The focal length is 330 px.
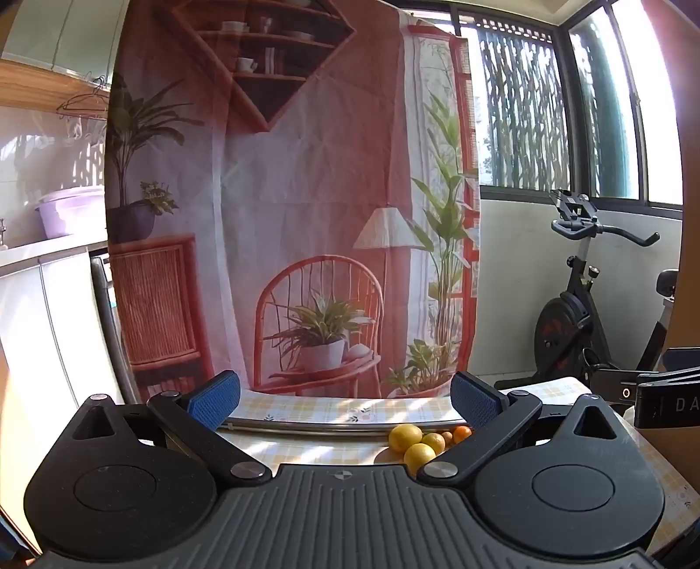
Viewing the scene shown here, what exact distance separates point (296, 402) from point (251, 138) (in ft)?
2.08

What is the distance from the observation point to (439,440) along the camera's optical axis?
0.53 meters

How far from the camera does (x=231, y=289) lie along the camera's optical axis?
0.76 meters

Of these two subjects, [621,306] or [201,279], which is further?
[621,306]

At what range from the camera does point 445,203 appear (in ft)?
3.43

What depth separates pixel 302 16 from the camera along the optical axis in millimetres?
648

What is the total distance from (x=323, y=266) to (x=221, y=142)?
41.3 centimetres

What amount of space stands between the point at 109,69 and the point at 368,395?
2038 millimetres

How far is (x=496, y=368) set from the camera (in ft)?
5.41

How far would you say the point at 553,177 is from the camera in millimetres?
1483

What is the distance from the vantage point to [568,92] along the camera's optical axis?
50.35 inches

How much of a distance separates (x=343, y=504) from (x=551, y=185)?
1.98 meters

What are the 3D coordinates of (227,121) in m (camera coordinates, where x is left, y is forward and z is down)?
(0.271, 0.653, -0.408)

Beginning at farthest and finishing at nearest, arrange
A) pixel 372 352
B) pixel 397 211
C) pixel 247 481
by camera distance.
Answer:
pixel 372 352
pixel 397 211
pixel 247 481

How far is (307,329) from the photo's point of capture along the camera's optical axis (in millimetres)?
884

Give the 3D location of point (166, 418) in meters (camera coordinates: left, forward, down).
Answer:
(0.050, 0.078, 0.034)

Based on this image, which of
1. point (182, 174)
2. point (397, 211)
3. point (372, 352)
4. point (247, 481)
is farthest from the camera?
point (372, 352)

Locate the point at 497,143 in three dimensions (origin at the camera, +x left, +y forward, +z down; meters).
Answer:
(-0.830, 1.482, -0.822)

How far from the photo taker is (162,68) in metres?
0.54

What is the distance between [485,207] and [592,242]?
22.89 inches

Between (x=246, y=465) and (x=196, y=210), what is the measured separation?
71.7 cm

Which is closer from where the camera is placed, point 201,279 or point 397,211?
point 201,279
